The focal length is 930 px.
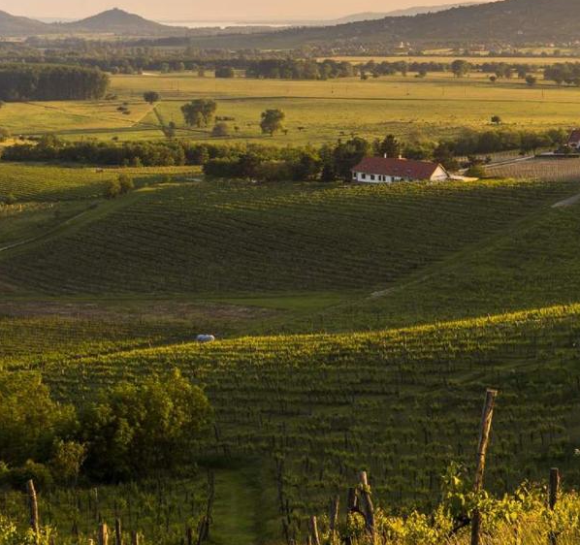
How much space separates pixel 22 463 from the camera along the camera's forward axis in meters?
32.9

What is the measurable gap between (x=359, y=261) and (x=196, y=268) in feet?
46.3

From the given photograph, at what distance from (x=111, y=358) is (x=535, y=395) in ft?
83.3

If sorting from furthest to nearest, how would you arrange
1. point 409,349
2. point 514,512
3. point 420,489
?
point 409,349 → point 420,489 → point 514,512

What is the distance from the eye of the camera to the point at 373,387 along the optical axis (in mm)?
36842

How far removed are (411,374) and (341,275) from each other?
1385 inches

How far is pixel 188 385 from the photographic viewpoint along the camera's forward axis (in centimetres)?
3422

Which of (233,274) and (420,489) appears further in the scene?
(233,274)

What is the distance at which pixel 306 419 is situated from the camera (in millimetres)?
34962

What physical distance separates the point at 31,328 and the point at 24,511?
36.4 metres

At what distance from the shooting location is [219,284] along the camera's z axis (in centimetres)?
7417

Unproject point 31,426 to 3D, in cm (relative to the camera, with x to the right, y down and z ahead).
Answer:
(-904, 538, 3385)

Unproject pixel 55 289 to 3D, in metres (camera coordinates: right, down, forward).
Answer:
(-18.82, 1.32, 76.93)

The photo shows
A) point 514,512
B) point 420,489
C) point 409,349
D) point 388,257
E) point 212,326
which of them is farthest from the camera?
point 388,257

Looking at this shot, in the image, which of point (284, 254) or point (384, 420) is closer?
point (384, 420)

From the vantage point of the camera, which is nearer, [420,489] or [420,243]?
[420,489]

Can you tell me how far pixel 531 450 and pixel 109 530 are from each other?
12.1 meters

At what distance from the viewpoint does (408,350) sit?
4057 cm

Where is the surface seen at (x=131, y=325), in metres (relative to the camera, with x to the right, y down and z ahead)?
(-10.27, 3.41, 61.81)

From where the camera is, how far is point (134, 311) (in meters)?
66.6

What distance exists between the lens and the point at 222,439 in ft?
114

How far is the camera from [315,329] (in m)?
52.4

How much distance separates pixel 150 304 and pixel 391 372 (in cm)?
3379
